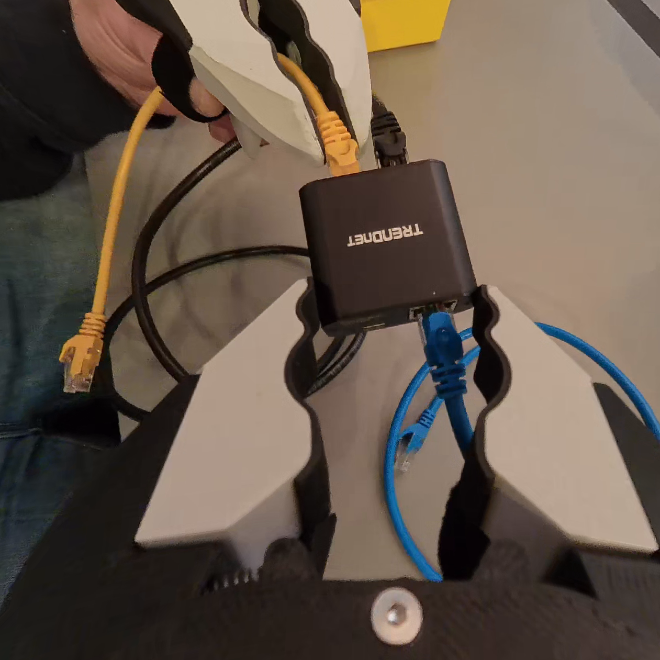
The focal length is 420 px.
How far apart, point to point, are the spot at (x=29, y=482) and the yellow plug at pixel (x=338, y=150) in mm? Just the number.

285

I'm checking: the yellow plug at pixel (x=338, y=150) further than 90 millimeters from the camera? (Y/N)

Y

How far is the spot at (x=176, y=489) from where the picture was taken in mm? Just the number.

73

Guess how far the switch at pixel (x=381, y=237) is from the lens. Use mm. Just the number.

137

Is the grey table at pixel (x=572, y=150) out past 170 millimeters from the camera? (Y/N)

Y

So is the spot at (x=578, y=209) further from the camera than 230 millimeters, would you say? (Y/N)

Y

